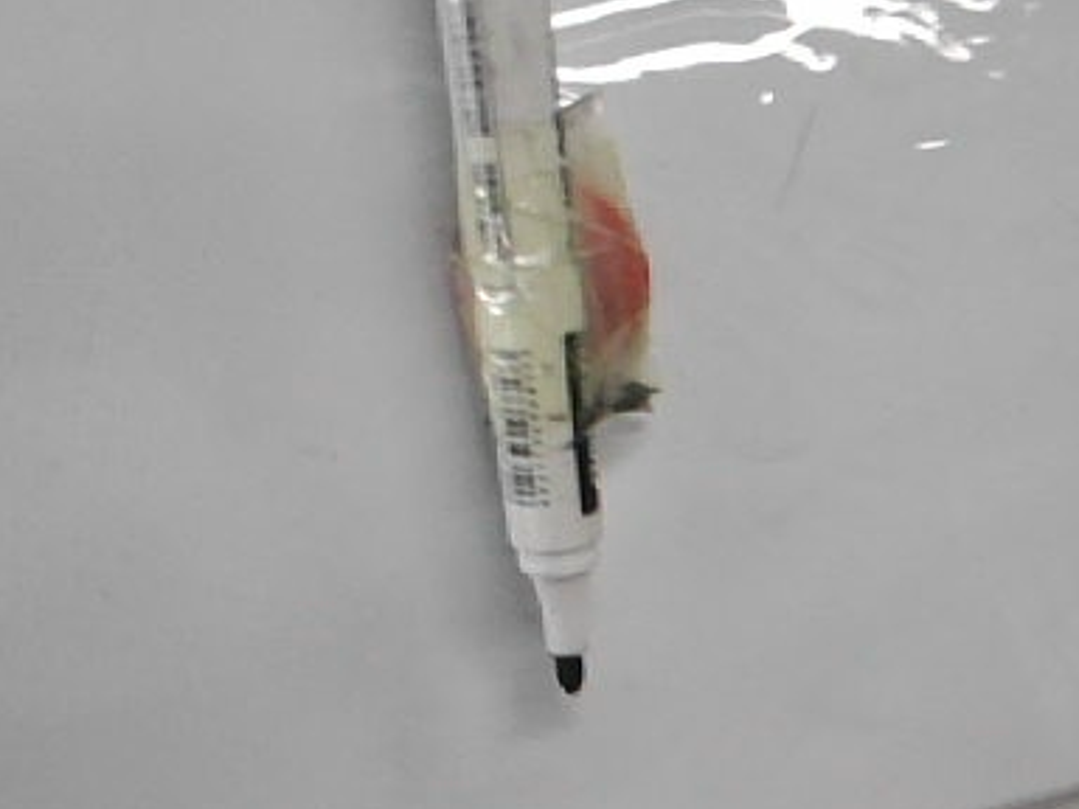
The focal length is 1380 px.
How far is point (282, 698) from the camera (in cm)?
24.5
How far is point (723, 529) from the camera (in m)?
0.250
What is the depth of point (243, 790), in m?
0.249
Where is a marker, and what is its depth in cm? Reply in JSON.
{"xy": [521, 259], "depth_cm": 20.6}
